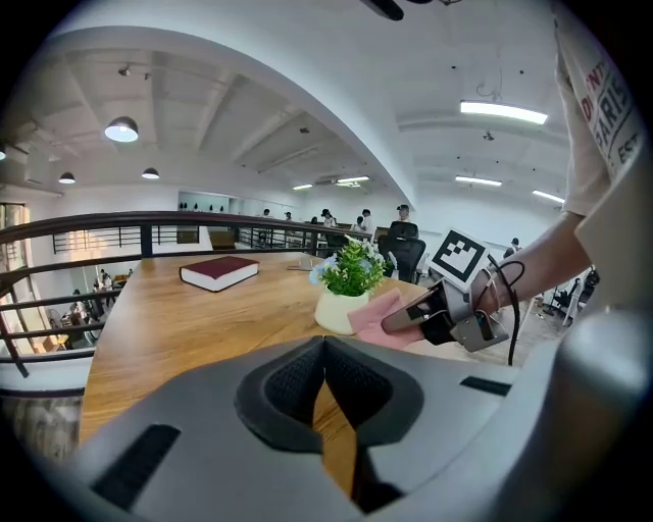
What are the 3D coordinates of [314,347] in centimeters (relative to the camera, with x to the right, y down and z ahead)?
(-0.6, 5.7, 9.4)

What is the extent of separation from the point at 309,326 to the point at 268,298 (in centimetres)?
14.8

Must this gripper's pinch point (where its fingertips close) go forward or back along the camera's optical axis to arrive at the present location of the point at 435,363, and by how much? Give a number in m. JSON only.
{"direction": "back", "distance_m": 0.055}

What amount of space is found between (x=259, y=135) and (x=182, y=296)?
15.835 ft

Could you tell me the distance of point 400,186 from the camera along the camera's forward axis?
290.8 centimetres

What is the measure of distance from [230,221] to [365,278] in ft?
2.878

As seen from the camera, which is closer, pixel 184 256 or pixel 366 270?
pixel 366 270

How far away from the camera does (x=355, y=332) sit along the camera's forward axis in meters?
0.257

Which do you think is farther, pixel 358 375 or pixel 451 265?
pixel 451 265

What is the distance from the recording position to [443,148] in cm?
254.7

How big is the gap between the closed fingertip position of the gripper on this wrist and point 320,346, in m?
0.016

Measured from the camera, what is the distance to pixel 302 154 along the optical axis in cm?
415.3

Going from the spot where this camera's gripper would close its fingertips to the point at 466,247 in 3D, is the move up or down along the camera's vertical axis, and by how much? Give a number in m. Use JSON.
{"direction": "up", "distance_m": 0.071}

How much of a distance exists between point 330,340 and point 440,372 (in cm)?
6.9

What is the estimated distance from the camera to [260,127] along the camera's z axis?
301.1 cm

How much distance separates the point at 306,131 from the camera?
2.372 meters

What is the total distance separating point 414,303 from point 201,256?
3.051 ft

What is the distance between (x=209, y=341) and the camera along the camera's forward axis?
7.74 inches

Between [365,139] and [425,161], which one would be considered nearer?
[365,139]

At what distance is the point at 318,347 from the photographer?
9.6 centimetres

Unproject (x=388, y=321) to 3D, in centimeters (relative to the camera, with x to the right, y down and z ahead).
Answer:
(10.6, 9.8, 23.2)

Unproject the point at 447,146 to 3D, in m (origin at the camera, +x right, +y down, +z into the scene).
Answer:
(2.812, -2.625, 2.424)

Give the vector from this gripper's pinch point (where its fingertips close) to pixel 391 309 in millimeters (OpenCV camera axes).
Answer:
(110, 29, 138)

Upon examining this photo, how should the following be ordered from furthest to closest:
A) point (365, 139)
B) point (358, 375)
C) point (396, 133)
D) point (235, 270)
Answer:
point (396, 133), point (365, 139), point (235, 270), point (358, 375)

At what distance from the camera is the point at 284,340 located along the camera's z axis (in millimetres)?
240

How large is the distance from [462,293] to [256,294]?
1.385 feet

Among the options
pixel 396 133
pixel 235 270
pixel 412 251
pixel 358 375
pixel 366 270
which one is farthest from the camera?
pixel 396 133
